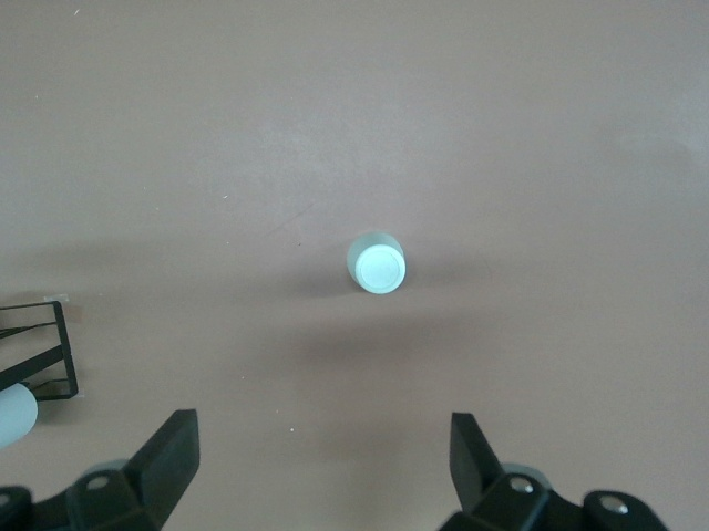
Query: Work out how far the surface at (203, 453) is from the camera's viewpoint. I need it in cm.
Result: The surface at (203, 453) sits about 58.9 centimetres away.
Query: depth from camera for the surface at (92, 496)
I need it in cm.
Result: Maybe 10.1 centimetres.
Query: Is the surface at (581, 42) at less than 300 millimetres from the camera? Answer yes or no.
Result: no
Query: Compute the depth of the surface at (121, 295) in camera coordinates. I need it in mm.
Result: It's about 556 millimetres away.
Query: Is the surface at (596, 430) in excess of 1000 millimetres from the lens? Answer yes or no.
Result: no
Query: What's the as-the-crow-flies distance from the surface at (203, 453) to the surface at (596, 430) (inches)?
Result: It's about 21.7 inches.
